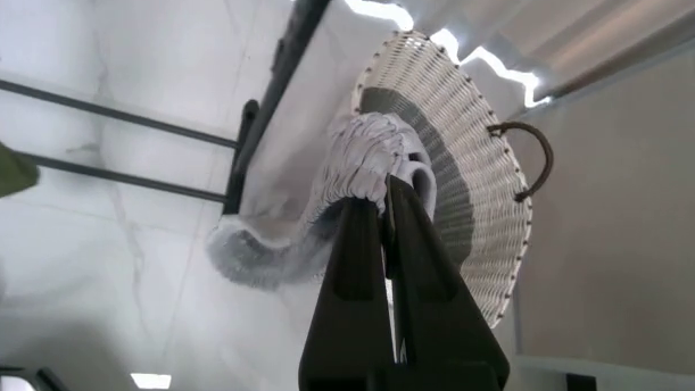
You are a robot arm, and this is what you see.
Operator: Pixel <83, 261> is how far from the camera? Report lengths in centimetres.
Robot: Somewhere near 74.7 cm.
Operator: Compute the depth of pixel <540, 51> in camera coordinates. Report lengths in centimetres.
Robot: Depth: 126.6 cm.
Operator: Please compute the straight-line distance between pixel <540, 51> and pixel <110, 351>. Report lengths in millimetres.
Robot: Just about 1490 mm.
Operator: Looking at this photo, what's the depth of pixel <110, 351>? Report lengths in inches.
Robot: 28.5 in.
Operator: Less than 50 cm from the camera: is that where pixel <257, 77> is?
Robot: no
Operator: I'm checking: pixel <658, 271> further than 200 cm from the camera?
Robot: no
